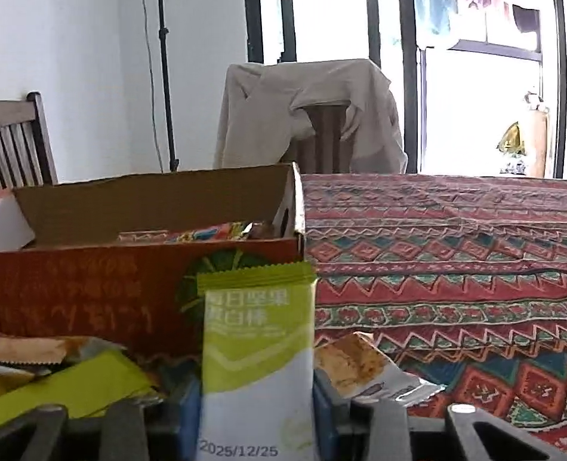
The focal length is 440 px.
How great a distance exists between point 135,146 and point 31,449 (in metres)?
2.08

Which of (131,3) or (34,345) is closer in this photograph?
(34,345)

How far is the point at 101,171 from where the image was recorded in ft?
5.61

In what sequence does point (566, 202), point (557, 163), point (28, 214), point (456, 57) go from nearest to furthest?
point (28, 214)
point (566, 202)
point (557, 163)
point (456, 57)

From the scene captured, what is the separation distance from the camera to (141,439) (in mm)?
71

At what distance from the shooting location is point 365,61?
119.0cm

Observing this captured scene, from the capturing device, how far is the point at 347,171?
1.27 m

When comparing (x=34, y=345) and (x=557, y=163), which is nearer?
(x=34, y=345)

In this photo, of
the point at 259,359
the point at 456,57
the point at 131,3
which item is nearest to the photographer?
the point at 259,359

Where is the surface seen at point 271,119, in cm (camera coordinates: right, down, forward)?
(-3.3, -32.1, 125.4)

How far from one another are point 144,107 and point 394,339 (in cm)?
192.9

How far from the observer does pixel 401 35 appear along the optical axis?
1960mm

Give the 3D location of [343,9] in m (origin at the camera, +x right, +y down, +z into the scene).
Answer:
(0.305, -1.096, 1.995)

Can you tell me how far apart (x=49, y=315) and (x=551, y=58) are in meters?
4.26

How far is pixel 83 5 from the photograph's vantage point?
147.2cm

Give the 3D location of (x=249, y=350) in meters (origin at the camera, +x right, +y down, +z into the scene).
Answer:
(-0.010, 0.035, 0.126)

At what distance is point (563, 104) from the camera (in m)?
2.01

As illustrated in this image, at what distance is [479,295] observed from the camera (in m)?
0.31

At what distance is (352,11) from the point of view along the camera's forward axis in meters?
2.00

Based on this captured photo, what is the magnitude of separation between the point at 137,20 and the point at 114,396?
2.04 meters

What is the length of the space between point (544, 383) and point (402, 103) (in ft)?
6.74

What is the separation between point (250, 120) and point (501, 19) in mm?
3050

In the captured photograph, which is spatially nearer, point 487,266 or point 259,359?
point 259,359
